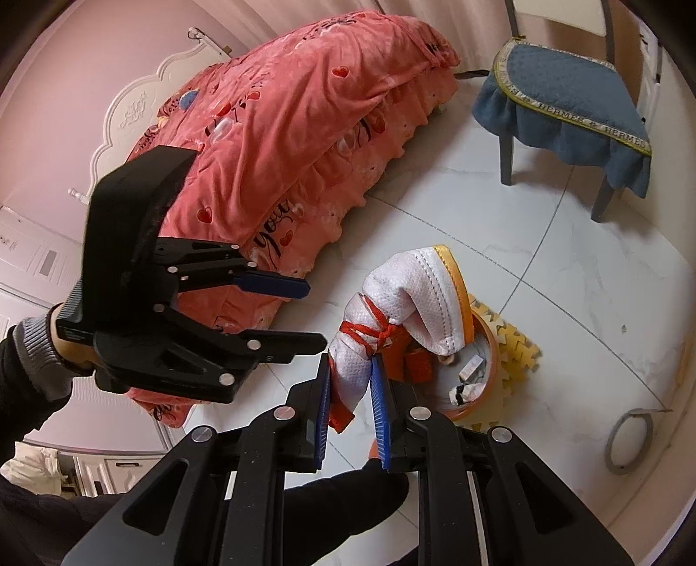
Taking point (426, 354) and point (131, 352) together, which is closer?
point (131, 352)

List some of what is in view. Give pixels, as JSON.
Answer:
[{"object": "grey ring", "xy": [631, 440]}]

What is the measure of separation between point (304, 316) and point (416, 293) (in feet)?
2.93

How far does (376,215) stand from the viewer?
3.143ft

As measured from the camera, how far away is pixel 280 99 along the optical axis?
0.55m

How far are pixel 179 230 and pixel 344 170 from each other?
0.51 m

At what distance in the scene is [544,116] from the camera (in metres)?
0.39

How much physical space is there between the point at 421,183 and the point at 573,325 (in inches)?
28.12

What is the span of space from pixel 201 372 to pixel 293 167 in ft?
2.13

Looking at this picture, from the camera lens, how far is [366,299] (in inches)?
4.72

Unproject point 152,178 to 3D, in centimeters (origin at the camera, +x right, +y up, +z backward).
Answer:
(-7.3, 4.4, -7.4)

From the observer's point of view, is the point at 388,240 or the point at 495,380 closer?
the point at 495,380

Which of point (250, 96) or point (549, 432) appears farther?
point (250, 96)

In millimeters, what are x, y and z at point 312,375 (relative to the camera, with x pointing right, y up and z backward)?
(-118, -275, -899)

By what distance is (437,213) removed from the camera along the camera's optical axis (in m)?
0.85

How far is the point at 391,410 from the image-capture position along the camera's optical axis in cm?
8.2

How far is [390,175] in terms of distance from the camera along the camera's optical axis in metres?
0.98

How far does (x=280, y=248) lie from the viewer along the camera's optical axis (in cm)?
79.9
